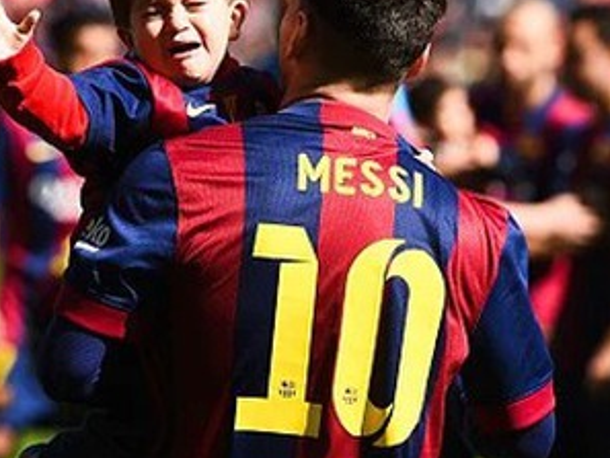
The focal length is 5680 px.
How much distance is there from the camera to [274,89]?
375 inches

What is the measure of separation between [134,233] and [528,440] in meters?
0.84

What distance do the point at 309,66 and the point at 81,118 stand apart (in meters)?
0.40

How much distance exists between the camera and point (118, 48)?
19.8 metres

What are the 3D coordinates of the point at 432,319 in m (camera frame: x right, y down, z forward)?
(0.19, 0.13, 8.43)

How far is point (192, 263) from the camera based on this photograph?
27.2 ft

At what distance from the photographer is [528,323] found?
28.6 ft

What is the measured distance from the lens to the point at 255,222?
829 centimetres

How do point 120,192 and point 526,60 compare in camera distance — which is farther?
point 526,60

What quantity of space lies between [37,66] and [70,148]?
213 mm

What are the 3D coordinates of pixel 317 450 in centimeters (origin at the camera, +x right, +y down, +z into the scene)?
(2, 32, 832)

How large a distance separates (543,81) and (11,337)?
2.16 m

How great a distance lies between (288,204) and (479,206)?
0.44 meters

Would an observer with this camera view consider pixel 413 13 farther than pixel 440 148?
No

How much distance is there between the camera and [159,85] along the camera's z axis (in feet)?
29.6

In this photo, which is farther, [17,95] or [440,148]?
[440,148]

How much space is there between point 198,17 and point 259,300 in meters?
1.09

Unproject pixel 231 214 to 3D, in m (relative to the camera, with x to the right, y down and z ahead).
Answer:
(-0.11, -0.02, 8.28)

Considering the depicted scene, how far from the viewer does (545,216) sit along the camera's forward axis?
16.6 metres

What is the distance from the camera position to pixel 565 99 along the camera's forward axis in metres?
20.2

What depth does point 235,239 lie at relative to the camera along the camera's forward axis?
27.2ft
